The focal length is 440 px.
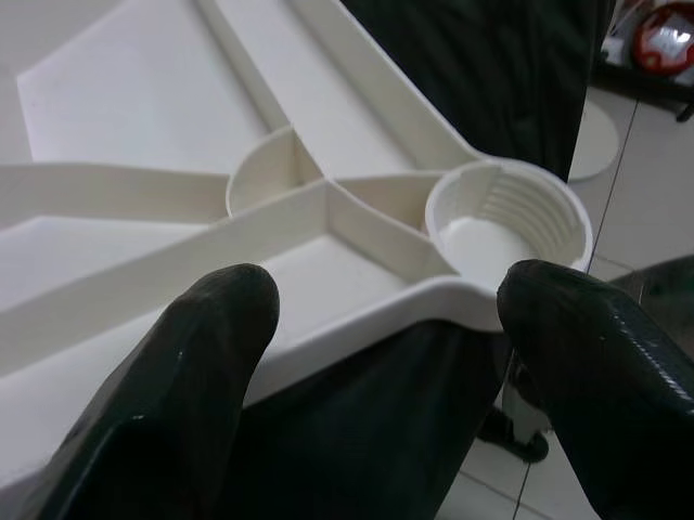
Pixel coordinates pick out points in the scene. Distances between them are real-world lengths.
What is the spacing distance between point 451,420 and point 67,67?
27.9cm

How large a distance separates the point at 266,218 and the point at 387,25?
0.557ft

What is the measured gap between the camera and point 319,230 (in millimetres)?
192

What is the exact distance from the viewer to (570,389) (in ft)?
0.245

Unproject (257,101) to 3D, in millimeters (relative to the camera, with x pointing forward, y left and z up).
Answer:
(226, 49, 81)

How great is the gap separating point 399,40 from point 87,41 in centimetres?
18.9

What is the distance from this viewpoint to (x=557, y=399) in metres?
0.078

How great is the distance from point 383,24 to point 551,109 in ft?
0.382

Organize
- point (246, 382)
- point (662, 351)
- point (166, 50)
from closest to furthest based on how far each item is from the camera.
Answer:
point (662, 351)
point (246, 382)
point (166, 50)

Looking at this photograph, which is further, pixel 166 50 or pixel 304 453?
pixel 166 50

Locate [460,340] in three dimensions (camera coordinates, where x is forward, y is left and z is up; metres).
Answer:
(0.184, -0.045, -0.034)

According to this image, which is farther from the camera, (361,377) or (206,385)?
(361,377)

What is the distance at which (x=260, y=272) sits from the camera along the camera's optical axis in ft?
0.325

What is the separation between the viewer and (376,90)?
22.9cm

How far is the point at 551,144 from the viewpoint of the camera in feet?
0.821

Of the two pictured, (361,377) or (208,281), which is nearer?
(208,281)

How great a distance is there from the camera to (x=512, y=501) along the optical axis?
0.808m

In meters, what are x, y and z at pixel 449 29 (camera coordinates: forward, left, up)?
(0.275, -0.061, 0.143)

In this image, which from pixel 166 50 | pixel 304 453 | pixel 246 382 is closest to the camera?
pixel 246 382

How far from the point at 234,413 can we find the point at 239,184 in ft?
0.444

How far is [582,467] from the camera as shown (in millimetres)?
72

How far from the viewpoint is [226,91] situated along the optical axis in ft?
0.768

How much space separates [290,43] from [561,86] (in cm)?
16.6
